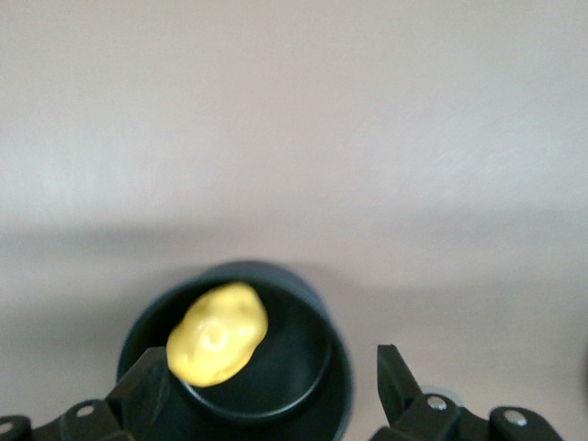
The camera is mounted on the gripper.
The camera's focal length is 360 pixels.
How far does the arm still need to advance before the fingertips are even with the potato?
approximately 10.2 cm
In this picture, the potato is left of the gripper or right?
left
